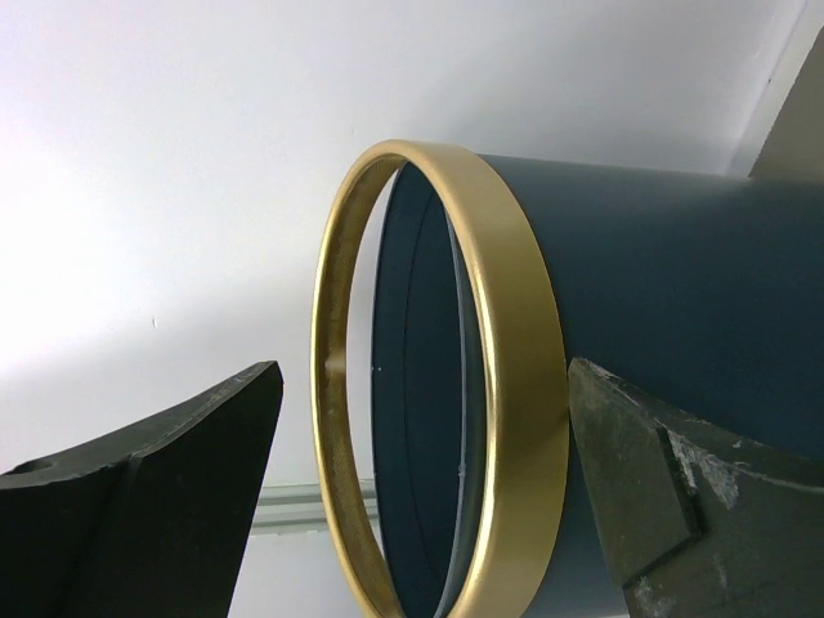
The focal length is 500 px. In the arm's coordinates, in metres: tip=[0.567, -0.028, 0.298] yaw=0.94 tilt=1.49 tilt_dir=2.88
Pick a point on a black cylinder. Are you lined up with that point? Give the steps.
Black cylinder: pixel (688, 276)
Going straight down, the gripper lands at: (467, 376)
Offset right in the picture ≈ 0.018 m
Offset up in the picture ≈ 0.032 m
Picture right, in the arm's axes = (cos(yaw), sin(yaw)) = (cos(0.94), sin(0.94)) = (0.590, 0.808)
Picture up, in the arm's axes = (-sin(yaw), cos(yaw)) = (-0.808, 0.590)
Move = offset right × picture right + offset up × picture up = 0.018 × (0.590, 0.808) + 0.032 × (-0.808, 0.590) = (-0.015, 0.033) m
New position = tip + move = (0.567, -0.028) + (-0.015, 0.033) = (0.552, 0.005) m
Distance to move = √((-0.015)² + 0.033²) = 0.036 m
Lined up (within 0.02 m)? 0.036 ≥ 0.02, so no
